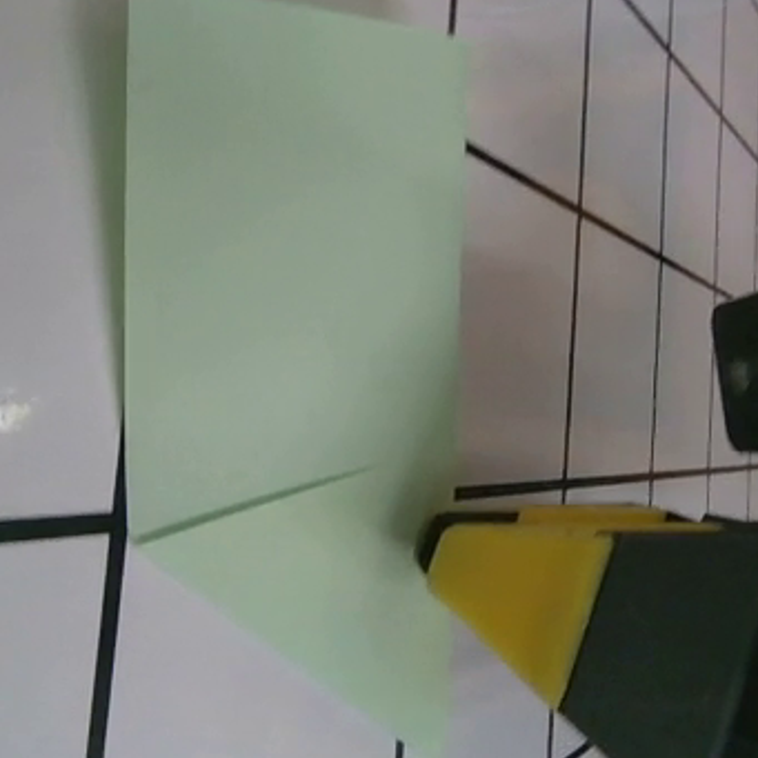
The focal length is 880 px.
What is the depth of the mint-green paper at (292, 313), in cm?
19.1
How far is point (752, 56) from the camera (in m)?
0.570
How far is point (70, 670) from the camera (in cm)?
14.6
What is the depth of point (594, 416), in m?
0.341
